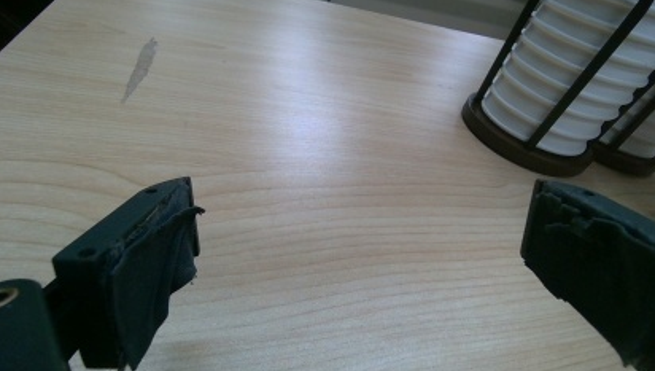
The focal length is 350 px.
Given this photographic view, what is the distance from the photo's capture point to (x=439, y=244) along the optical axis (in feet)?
0.58

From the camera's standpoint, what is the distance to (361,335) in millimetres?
131

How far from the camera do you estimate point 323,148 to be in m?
0.21

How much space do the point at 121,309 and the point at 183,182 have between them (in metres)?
0.04

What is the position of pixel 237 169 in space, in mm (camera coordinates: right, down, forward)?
(-47, -8, 180)

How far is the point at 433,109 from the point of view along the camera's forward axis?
295mm

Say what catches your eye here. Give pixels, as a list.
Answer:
- wire holder (536, 155)

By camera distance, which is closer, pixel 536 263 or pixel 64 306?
pixel 64 306

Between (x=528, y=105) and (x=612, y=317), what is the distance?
0.21 metres

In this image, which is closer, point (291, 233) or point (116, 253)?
point (116, 253)

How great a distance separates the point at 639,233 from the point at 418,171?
15.6 centimetres

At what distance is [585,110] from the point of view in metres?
0.23

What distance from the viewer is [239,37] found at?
301mm

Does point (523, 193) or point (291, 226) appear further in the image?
point (523, 193)

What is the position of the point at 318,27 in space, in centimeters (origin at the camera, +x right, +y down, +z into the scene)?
(-0.9, -17.0, 37.2)

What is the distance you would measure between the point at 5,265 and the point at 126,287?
3.65 inches

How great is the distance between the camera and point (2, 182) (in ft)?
0.46

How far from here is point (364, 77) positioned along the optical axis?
307 millimetres
